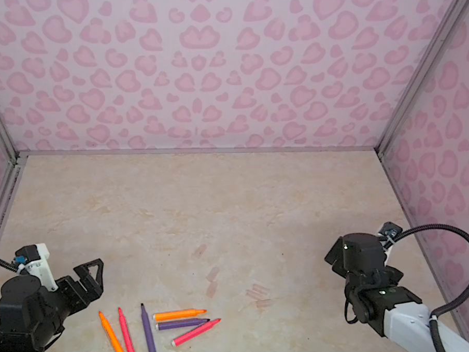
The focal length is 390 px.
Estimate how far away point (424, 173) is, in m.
1.083
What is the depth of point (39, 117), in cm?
116.2
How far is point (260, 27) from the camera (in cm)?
96.7
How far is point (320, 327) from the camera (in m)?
0.880
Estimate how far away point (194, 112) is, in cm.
115.6
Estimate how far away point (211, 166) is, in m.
1.207
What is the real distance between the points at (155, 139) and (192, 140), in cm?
11.6
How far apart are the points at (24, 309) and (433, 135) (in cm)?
107.1
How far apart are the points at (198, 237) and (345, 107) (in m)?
0.586
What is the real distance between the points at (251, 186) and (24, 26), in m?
0.739
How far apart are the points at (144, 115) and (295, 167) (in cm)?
48.8
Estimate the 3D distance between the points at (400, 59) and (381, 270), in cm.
64.7
